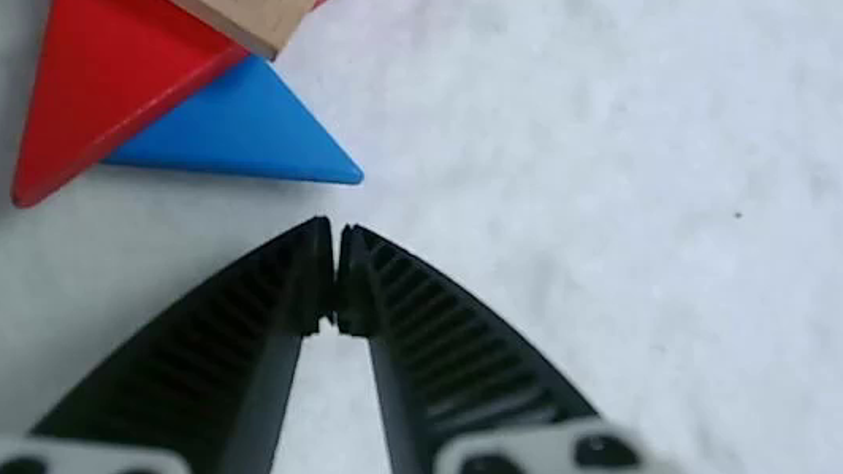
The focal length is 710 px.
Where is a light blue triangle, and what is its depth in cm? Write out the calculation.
Position in the image: (236, 137)
Opposite edges: (232, 175), (242, 62)
Apparent size = √((242 - 232)² + (175 - 62)²) = 113 px
Physical size ≈ 2.0 cm
Depth = focal length · physical size / apparent size = 710 · 2.0 / 113 = 12.6 cm
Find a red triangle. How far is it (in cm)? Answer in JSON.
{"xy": [119, 70], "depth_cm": 11.7}
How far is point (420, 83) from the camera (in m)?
0.136
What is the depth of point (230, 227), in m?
0.128
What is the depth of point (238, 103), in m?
0.126
